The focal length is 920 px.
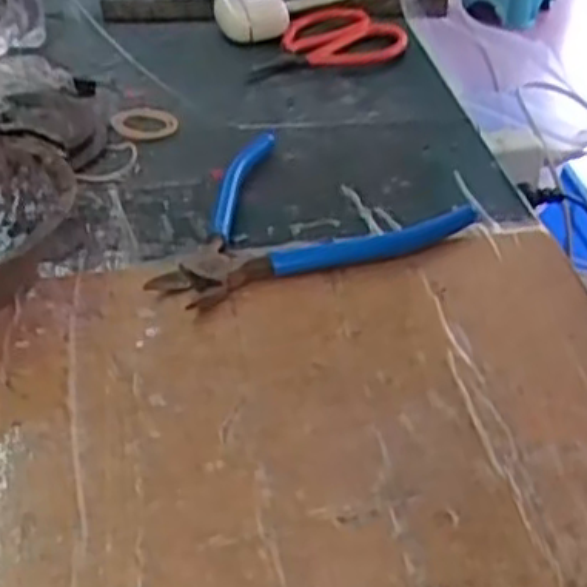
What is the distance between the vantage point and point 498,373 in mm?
351

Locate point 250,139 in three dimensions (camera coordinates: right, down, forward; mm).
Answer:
(-23, -83, 510)

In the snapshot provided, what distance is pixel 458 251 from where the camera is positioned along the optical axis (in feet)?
1.397

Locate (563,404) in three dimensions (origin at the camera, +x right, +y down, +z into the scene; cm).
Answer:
(10.0, 4.1, 33.4)

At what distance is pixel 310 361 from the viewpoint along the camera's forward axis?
0.358m

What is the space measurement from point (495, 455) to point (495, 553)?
0.043 metres

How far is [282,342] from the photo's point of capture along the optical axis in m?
0.367

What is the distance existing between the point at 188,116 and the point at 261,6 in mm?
133

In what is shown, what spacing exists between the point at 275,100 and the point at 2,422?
29.0 centimetres

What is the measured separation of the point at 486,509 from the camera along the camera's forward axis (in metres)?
0.295

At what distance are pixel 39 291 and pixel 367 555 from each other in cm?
18.9

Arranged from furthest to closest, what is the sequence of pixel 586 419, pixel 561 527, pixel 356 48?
pixel 356 48
pixel 586 419
pixel 561 527

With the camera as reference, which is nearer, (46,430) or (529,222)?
(46,430)

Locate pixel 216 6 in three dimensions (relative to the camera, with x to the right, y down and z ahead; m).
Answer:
(-0.052, -0.195, 0.648)

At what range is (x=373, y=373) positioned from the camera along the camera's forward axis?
35.0 centimetres

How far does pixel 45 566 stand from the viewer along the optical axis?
278mm

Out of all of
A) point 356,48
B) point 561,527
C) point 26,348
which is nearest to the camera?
point 561,527

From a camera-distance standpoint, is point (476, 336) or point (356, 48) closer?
point (476, 336)

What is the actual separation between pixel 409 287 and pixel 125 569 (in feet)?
0.591

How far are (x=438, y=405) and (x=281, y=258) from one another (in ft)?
0.337

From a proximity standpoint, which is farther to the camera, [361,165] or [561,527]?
[361,165]

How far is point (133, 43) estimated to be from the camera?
2.006 feet

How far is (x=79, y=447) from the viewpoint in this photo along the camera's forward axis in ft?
1.047
